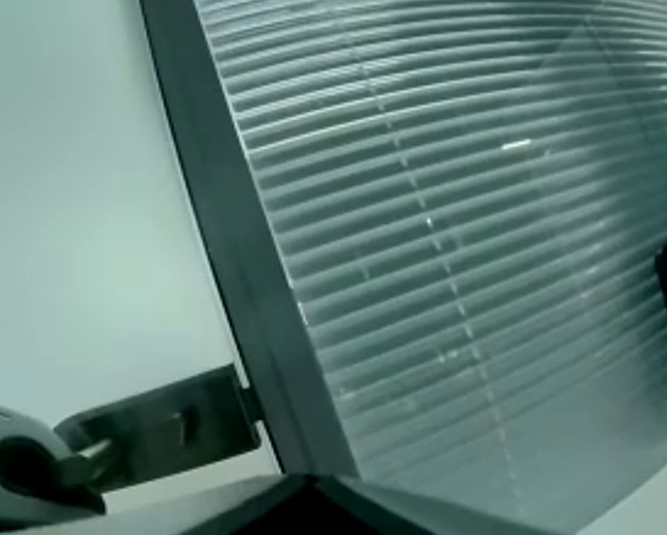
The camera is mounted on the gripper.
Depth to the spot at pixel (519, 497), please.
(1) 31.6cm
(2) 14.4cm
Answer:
(1) 31.6cm
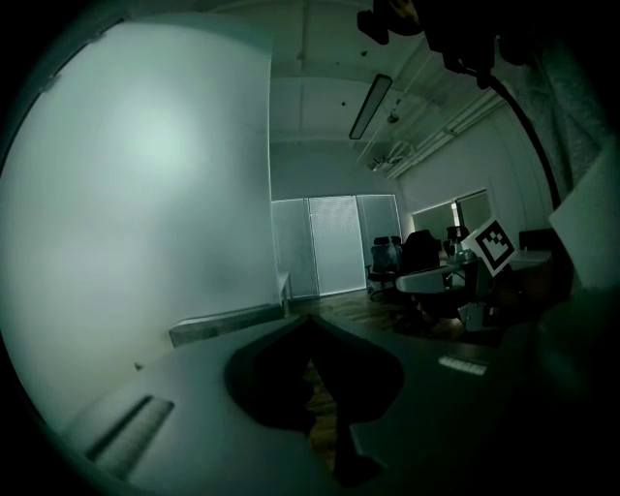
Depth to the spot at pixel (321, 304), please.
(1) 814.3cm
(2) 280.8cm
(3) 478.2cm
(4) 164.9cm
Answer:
(2) 280.8cm
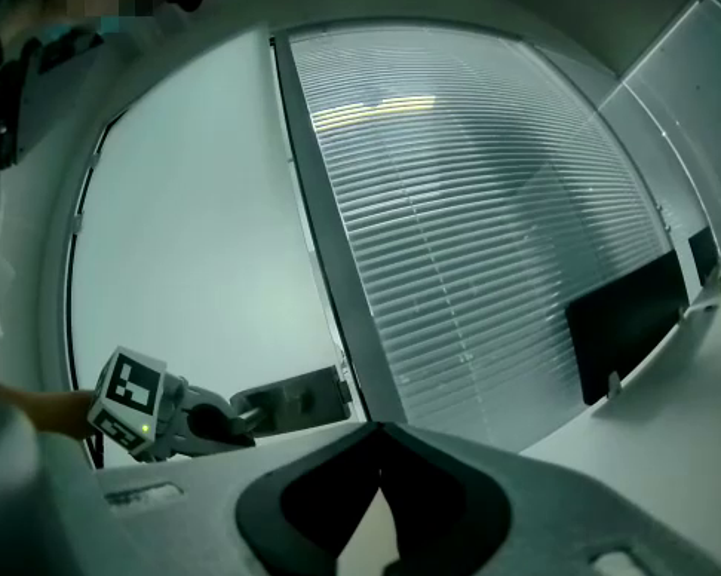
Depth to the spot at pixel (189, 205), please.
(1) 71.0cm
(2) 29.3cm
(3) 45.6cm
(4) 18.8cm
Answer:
(3) 45.6cm
